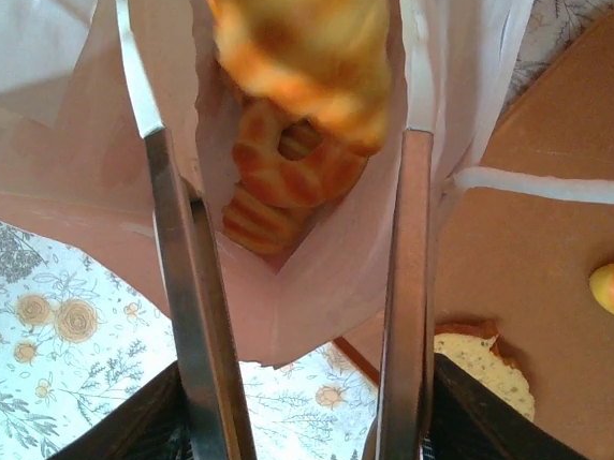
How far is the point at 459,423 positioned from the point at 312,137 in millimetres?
258

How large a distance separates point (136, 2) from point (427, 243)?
3.64 inches

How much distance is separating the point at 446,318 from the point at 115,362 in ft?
0.95

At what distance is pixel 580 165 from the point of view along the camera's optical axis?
354mm

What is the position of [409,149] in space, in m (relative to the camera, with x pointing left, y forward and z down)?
(-0.021, 0.088, -0.017)

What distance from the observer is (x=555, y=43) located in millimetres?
363

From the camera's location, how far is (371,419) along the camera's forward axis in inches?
13.97

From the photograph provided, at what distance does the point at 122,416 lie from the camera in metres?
0.07

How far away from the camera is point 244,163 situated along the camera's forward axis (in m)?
0.30

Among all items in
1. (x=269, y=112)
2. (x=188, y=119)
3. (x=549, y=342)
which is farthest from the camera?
(x=549, y=342)

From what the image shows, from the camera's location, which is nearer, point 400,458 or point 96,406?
point 400,458

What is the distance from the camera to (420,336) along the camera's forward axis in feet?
0.26

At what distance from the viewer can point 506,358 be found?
33.8cm

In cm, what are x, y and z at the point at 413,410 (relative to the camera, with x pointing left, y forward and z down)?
(-1.9, 7.4, 3.2)

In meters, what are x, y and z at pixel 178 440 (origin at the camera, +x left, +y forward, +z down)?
(0.025, 0.079, 0.041)

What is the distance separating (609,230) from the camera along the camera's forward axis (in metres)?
0.35

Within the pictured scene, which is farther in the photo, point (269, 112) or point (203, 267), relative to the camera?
point (269, 112)

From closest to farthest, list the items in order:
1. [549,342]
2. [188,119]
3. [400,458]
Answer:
1. [400,458]
2. [188,119]
3. [549,342]

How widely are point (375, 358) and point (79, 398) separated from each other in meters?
0.26

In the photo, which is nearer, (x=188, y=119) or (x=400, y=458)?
(x=400, y=458)

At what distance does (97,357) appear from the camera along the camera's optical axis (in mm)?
364

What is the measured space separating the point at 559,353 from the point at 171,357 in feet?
1.09

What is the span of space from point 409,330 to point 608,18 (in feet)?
1.36
